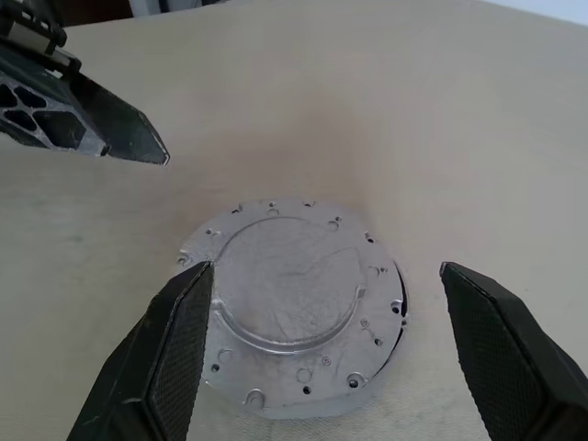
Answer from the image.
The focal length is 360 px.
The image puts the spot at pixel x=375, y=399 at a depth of thirteen centimetres.
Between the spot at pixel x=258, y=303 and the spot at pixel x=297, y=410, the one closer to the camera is the spot at pixel x=297, y=410.
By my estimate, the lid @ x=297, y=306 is thirteen centimetres from the camera.
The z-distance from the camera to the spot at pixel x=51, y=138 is thirteen centimetres.
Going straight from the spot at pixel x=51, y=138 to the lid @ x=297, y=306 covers eleven centimetres.
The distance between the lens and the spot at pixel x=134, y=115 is seventeen centimetres.
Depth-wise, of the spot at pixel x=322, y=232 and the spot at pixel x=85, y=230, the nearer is the spot at pixel x=322, y=232.
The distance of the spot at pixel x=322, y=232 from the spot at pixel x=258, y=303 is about four centimetres.
